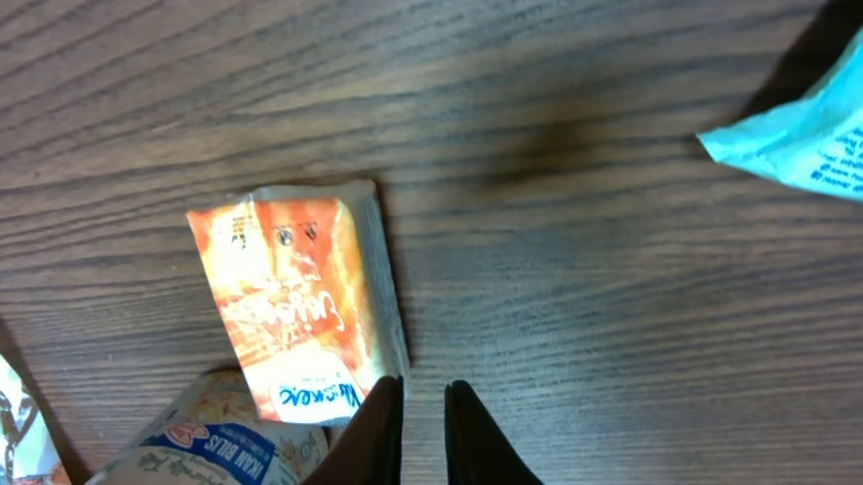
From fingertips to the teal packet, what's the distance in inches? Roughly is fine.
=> I'd put it at 4 in.
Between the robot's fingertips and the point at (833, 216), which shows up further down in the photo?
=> In the photo, the robot's fingertips appear further down.
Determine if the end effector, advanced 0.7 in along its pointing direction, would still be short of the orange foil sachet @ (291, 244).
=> yes
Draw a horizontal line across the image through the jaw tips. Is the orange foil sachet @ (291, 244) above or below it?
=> The orange foil sachet @ (291, 244) appears above the jaw tips in the image.
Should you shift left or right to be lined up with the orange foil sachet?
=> left
